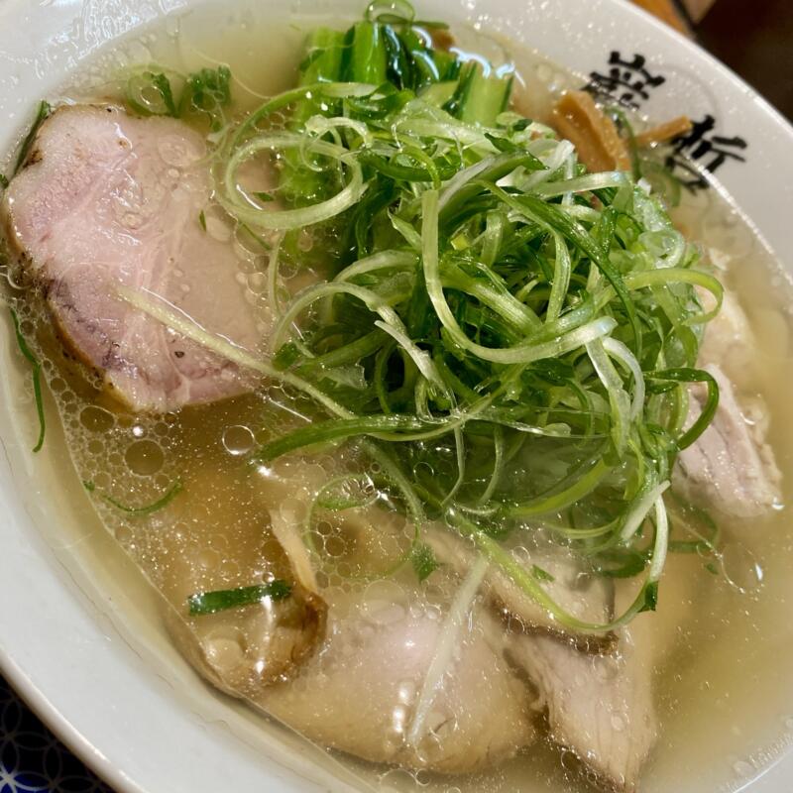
### The chashu pork slice at 598,700 — depth? Give it in millimetres.
Judging by eye, the chashu pork slice at 598,700 is 249 mm from the camera.

### how wide the chashu pork slice at 598,700 is? Give it in millimetres.
The chashu pork slice at 598,700 measures 26 mm across.

### Report the point-to-point distance between the sliced chicken piece at 394,683 and the chashu pork slice at 598,700. Give it in millimetres.
Taking depth into account, the sliced chicken piece at 394,683 and the chashu pork slice at 598,700 are 46 mm apart.

